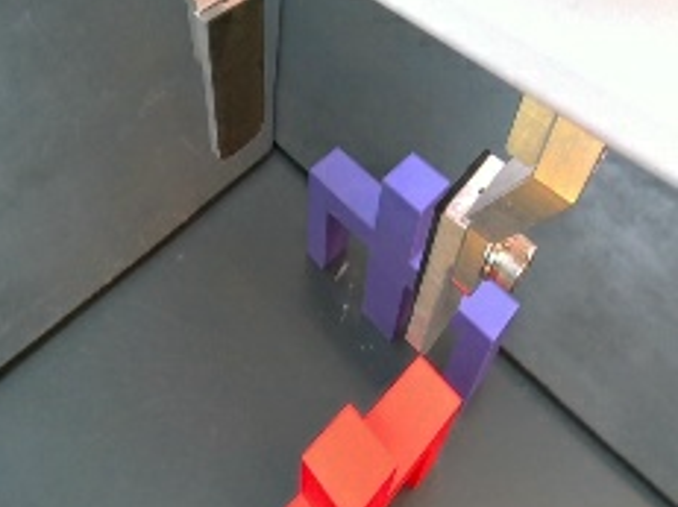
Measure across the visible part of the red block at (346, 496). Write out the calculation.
True size ≈ 3.6 cm
Opposite edges: (313, 506), (389, 485)
Size in pixels = √((389 − 313)² + (506 − 485)²) = 79 px
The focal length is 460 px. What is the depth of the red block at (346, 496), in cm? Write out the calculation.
Depth = focal length × true size ÷ size in pixels = 460 × 3.6 ÷ 79 = 21.0 cm
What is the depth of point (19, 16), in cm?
32.2
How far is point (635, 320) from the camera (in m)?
0.297
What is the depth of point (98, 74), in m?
0.353
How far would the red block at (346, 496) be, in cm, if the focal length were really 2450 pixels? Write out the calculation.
Depth = focal length × true size ÷ size in pixels = 2450 × 3.6 ÷ 79 = 111.6 cm
